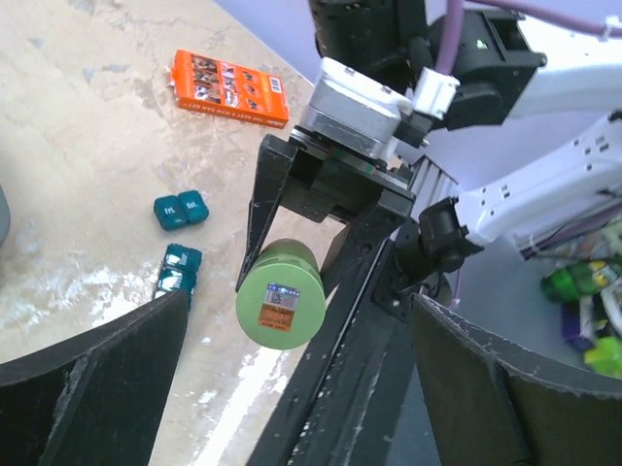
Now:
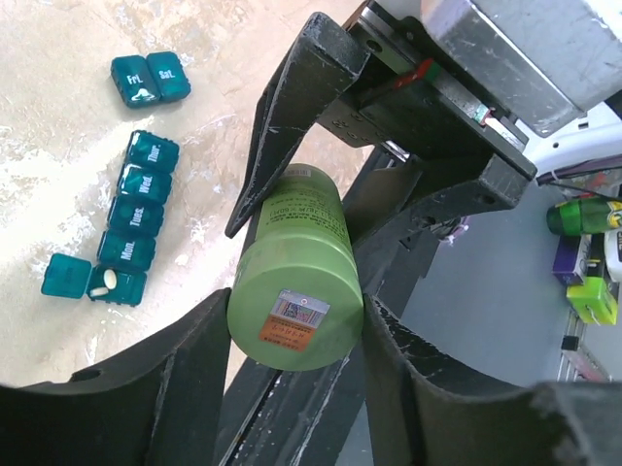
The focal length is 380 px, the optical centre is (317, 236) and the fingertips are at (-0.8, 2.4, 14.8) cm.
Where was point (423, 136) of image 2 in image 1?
[347, 193]
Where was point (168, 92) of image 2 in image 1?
[193, 217]
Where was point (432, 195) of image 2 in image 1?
[361, 225]
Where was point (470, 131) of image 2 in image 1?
[366, 179]
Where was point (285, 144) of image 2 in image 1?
[264, 213]
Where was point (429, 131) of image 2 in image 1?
[348, 189]
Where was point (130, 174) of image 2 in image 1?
[166, 274]
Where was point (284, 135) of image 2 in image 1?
[263, 207]
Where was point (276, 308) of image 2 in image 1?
[266, 298]
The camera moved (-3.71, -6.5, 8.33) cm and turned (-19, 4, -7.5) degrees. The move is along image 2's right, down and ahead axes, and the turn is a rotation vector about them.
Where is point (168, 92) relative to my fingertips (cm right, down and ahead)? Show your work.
In image 1: (193, 217)
Lens distortion: small
Without the rotation = (193, 217) rotated by (19, -4, 7.5) degrees = (164, 61)
Parallax in y = 61 - 92 = -31 px
Pixels from centre = 61 - 236 = -175 px
Depth = (focal length × move down - pixels from centre × move ahead) / parallax = (380 × (-6.5) - (-175) × 8.33) / (-31) = (-2470 - (-1457.75)) / (-31) = -1012.25 / (-31) = 32.7 cm
Right of the camera = (x - centre x) × depth / focal length = (168 - 317) × 32.7 / 380 = -12.8 cm
Down from the camera = (y - centre y) × depth / focal length = (92 - 236) × 32.7 / 380 = -12.4 cm
From the fingertips = (right, down, depth) - fingertips = (-12.8, -12.4, 32.7) - (-0.8, 2.4, 14.8) = (-12.0, -14.8, 17.9) cm
Between the fingers? no
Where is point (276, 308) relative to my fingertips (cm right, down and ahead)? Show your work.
In image 1: (266, 298)
Lens distortion: small
Without the rotation = (266, 298) rotated by (19, -4, 7.5) degrees = (239, 162)
Parallax in y = 162 - 308 = -146 px
Pixels from centre = 162 - 236 = -74 px
Depth = (focal length × move down - pixels from centre × move ahead) / parallax = (380 × (-6.5) - (-74) × 8.33) / (-146) = (-2470 - (-616.42)) / (-146) = -1853.58 / (-146) = 12.7 cm
Right of the camera = (x - centre x) × depth / focal length = (276 - 317) × 12.7 / 380 = -1.4 cm
Down from the camera = (y - centre y) × depth / focal length = (308 - 236) × 12.7 / 380 = 2.4 cm
From the fingertips = (right, down, depth) - fingertips = (-1.4, 2.4, 12.7) - (-0.8, 2.4, 14.8) = (-0.6, 0.0, -2.1) cm
Between the fingers? maybe
